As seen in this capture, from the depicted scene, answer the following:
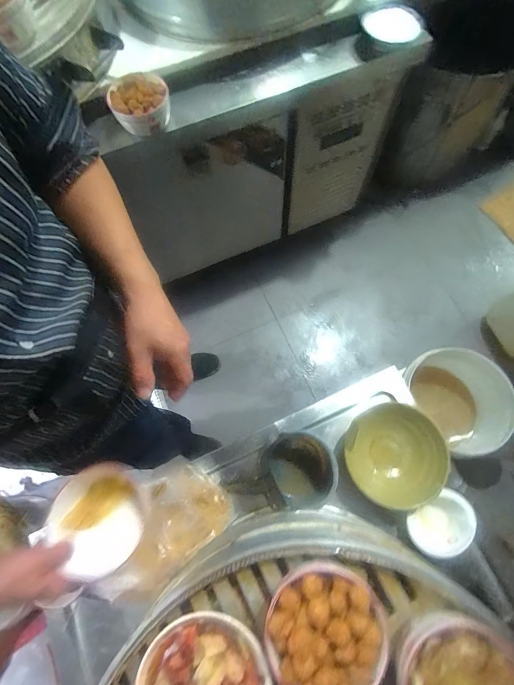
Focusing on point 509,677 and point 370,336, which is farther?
point 370,336

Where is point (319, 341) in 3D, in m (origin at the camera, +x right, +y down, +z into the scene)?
(0.277, -0.006, 1.471)

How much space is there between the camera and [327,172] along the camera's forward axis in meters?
1.143

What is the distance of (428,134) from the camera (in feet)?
4.491

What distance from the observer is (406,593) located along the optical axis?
0.430m

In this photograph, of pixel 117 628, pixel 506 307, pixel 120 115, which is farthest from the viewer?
pixel 506 307

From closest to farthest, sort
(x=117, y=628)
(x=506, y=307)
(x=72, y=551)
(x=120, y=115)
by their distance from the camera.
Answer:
(x=72, y=551), (x=117, y=628), (x=120, y=115), (x=506, y=307)

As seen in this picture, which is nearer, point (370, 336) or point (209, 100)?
point (209, 100)

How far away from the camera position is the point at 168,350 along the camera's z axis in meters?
0.414

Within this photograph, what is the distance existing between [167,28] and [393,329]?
1271mm

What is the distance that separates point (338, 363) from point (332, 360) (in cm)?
3.2

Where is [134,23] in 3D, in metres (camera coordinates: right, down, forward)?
(-0.297, -0.772, 0.798)

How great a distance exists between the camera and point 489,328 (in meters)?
1.440

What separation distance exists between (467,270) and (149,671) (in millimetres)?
1722

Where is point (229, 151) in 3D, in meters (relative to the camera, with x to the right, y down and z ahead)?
(-0.075, -0.524, 0.906)

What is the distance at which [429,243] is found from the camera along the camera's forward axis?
5.065ft

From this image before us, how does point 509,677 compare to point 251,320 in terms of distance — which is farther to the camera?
point 251,320

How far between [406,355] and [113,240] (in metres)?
1.322

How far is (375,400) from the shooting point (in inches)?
29.97

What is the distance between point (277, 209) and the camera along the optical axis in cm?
121.2

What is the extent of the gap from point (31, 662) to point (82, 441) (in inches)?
25.21

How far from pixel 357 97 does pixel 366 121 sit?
0.099m

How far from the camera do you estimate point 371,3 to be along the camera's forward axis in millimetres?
821
